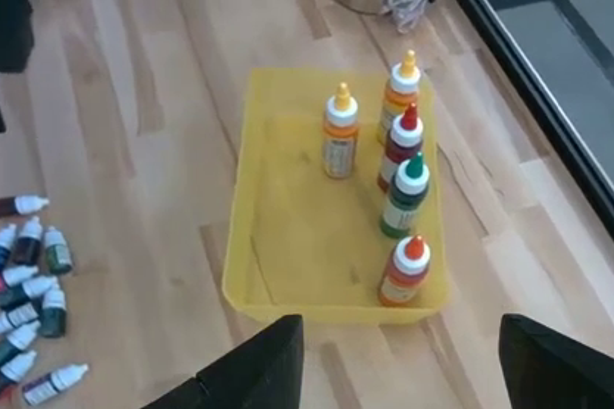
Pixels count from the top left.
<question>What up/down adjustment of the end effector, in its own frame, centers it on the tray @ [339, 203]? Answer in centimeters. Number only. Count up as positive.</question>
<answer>-6.7</answer>
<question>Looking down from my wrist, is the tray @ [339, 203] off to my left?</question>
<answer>yes</answer>
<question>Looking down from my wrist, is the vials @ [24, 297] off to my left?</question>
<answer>yes</answer>
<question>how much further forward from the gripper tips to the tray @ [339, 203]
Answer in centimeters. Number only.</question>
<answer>39.1</answer>
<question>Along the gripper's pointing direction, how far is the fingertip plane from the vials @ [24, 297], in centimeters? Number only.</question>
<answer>28.1</answer>
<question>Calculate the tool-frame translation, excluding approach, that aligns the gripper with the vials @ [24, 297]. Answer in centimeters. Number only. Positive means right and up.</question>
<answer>(-31.2, -12.4)</answer>
